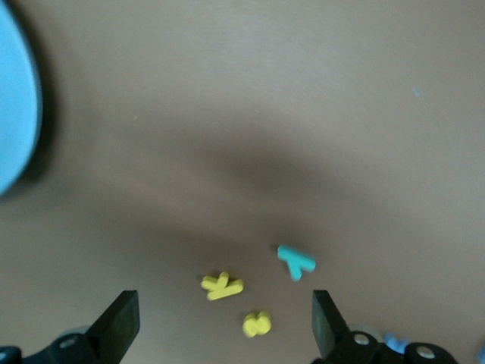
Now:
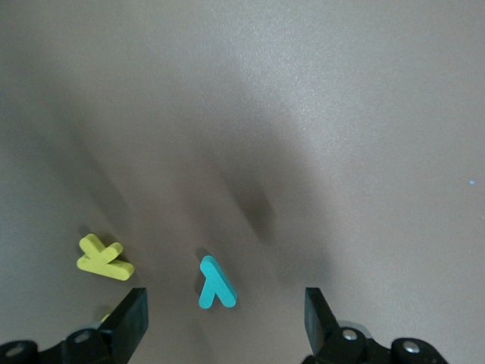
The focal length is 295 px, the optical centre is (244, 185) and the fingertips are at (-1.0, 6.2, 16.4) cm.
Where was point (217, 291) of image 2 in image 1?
[300, 264]
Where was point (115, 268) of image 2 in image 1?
[231, 287]
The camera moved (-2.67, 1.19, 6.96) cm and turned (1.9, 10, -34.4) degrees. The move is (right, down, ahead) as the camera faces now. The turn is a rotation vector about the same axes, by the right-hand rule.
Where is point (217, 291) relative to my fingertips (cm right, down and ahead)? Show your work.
Same point in image 1: (300, 264)
Lens distortion: small
Corrected for the turn = (300, 264) rotated by (-1.9, -10, 34.4) degrees = (194, 277)
Parallax in x = 194 − 217 = -23 px
Pixels from centre = 194 − 244 = -50 px
Depth = (focal length × move right − pixels from centre × move ahead) / parallax = (295 × (-2.67) − (-50) × 6.96) / (-23) = (-787.65 − (-348)) / (-23) = -439.65 / (-23) = 19.1 cm
Right of the camera = (x − centre x) × depth / focal length = (217 − 244) × 19.1 / 295 = -1.7 cm
Down from the camera = (y − centre y) × depth / focal length = (291 − 185) × 19.1 / 295 = 6.9 cm
From the fingertips = (right, down, depth) − fingertips = (-1.7, 6.9, 19.1) − (-1.0, 6.2, 16.4) = (-0.7, 0.7, 2.7) cm
Would closing now pinch that exact spot? no
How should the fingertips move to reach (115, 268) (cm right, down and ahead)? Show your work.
Same point in image 1: (231, 287)
Lens distortion: small
Corrected for the turn = (231, 287) rotated by (-1.9, -10, 34.4) degrees = (119, 260)
Parallax in y = 260 − 268 = -8 px, too small to triangulate
Estimated depth ≈ 18.4 cm
Right of the camera = (x − centre x) × depth / focal length = (115 − 244) × 18.4 / 295 = -8.0 cm
Down from the camera = (y − centre y) × depth / focal length = (268 − 185) × 18.4 / 295 = 5.2 cm
From the fingertips = (right, down, depth) − fingertips = (-8.0, 5.2, 18.4) − (-1.0, 6.2, 16.4) = (-7.0, -1.0, 2.0) cm
Would closing now pinch that exact spot? no
